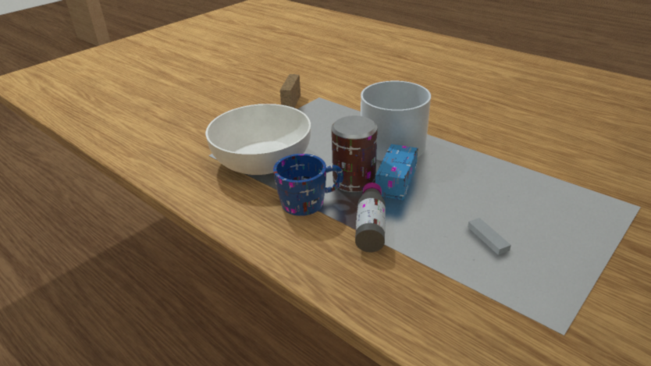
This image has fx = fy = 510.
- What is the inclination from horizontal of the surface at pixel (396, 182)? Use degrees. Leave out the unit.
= 89
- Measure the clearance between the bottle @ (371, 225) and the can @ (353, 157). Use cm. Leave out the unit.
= 2.0
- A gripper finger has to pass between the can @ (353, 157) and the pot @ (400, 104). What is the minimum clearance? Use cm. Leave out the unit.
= 4.4
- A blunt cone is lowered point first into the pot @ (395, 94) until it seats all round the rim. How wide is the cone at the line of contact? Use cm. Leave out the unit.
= 11.8
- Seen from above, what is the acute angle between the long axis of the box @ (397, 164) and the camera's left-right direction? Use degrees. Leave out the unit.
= 70
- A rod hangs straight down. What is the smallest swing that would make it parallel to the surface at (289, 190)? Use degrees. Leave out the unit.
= 3
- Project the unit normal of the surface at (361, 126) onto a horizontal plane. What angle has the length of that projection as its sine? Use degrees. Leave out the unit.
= 0
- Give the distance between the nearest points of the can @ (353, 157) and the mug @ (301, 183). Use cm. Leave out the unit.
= 0.6
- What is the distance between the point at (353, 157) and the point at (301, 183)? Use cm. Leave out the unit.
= 10.1
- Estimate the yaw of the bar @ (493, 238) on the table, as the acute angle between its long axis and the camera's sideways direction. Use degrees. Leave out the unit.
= 66
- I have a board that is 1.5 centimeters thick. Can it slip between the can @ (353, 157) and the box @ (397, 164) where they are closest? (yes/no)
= No.
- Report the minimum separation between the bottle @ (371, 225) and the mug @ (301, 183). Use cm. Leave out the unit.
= 3.6
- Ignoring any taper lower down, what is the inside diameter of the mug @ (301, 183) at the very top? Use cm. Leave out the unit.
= 7.3
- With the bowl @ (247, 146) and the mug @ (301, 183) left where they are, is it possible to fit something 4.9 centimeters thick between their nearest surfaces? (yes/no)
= No.
